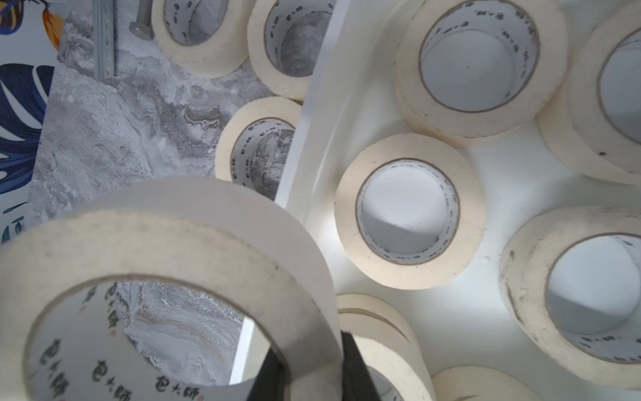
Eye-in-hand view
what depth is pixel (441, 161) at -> 21.1 cm.
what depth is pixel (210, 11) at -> 30.3 cm.
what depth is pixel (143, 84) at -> 32.4 cm.
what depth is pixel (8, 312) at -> 6.4 cm.
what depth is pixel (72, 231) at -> 5.9 cm.
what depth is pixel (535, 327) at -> 19.2 cm.
